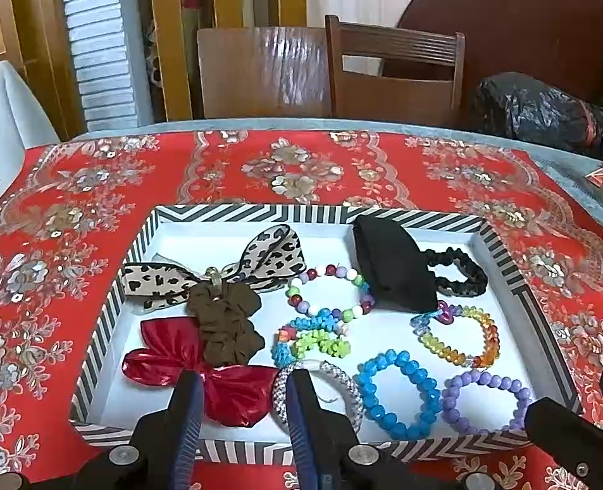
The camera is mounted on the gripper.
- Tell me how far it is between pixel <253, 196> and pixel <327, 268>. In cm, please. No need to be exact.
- 16 centimeters
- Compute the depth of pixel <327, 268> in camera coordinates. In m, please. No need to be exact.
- Around 0.34 meters.
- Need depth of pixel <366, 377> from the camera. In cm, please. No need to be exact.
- 25 centimeters.
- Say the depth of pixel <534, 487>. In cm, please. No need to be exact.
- I'd say 19 centimeters.
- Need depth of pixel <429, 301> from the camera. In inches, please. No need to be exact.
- 12 inches or so.
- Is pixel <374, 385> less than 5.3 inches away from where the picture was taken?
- nope
